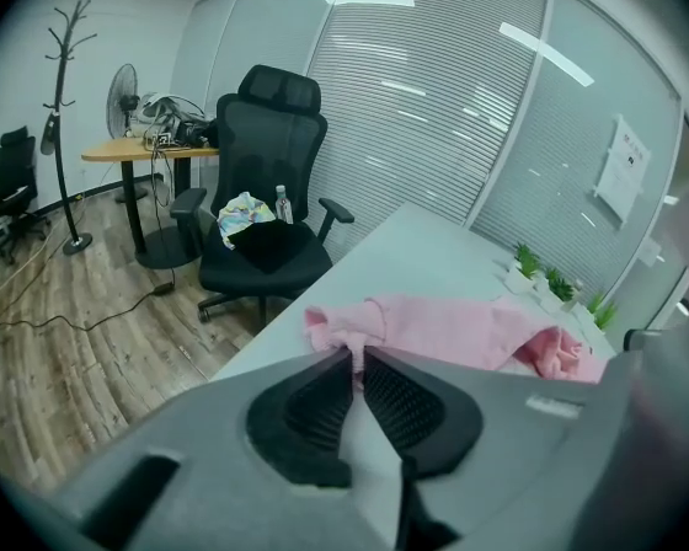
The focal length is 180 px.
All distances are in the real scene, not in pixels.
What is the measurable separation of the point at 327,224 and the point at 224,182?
1.692 ft

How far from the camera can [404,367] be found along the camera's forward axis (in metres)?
0.084

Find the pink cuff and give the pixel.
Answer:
(336, 332)

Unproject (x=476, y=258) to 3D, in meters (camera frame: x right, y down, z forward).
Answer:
(0.347, -0.038, 0.422)

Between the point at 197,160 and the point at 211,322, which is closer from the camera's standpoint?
the point at 211,322

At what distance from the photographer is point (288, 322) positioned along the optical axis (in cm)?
14.9

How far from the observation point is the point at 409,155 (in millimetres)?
732

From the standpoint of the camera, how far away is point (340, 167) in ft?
2.932

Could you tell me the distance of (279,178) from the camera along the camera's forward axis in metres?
0.792

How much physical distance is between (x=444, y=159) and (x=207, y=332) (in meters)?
1.399

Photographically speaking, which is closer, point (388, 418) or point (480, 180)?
point (388, 418)

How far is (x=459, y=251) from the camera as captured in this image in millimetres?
419

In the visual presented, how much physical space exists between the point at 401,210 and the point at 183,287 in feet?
4.070

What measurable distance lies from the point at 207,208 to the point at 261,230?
1.291m

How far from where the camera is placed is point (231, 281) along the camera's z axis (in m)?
0.561

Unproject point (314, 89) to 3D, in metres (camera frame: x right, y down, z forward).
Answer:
(-0.143, -0.804, 0.576)

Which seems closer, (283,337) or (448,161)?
(283,337)

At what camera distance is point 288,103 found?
0.604 metres
